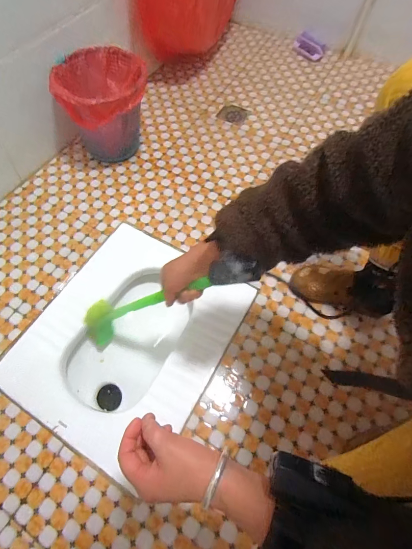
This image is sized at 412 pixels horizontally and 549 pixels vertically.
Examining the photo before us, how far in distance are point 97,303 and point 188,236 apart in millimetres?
318

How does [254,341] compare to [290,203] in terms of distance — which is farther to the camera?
[254,341]

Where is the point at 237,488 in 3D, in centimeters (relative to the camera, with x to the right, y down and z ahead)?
(2.8, 19.9, 27.2)

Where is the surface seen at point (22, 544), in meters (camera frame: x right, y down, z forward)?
(-0.340, 0.500, 0.502)

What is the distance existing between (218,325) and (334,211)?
435 mm

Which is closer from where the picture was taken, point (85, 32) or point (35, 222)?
point (35, 222)

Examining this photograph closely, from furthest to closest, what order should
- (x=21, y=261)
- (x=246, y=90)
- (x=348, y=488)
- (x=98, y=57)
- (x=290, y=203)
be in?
(x=246, y=90) > (x=98, y=57) > (x=21, y=261) > (x=290, y=203) > (x=348, y=488)

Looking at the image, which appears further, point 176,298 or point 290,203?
point 176,298

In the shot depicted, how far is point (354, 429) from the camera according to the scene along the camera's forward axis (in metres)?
0.64

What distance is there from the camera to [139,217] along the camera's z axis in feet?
2.92

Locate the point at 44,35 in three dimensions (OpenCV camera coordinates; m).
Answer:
(-0.464, -0.677, 0.863)

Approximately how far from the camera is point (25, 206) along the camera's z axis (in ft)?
2.89

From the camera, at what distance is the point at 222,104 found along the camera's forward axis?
1162 millimetres

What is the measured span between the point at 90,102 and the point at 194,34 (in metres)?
0.73

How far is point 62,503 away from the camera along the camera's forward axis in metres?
0.54

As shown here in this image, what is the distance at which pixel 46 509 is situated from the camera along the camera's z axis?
530mm

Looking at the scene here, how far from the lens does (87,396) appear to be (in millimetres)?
779

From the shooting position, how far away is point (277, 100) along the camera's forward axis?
1.18 meters

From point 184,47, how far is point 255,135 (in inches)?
21.05

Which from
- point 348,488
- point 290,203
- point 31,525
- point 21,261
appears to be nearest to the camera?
point 348,488

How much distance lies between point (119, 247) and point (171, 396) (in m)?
0.42

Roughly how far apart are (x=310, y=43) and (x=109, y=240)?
1141 mm

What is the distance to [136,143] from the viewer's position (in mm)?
1015
